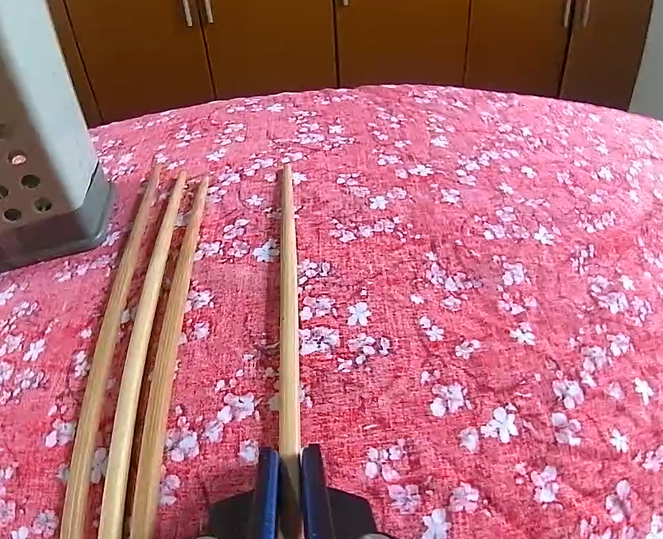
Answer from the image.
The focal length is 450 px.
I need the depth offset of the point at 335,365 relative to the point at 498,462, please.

approximately 1.0 inches

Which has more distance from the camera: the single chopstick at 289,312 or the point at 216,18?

the point at 216,18

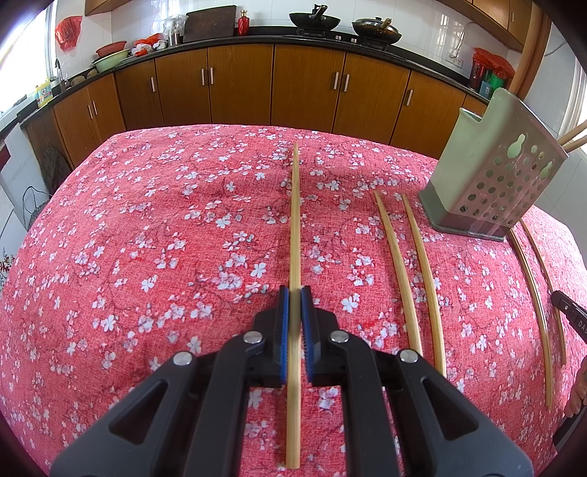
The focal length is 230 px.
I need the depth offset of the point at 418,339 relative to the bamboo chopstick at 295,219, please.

approximately -1.9 inches

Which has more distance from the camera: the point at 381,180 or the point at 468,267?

the point at 381,180

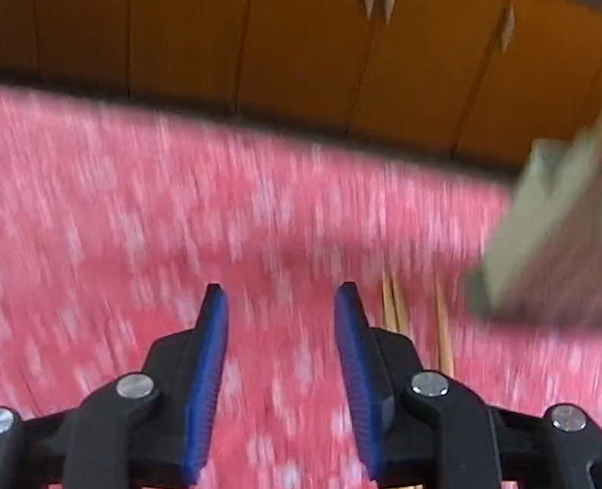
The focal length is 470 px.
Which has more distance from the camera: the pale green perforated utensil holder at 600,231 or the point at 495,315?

the point at 495,315

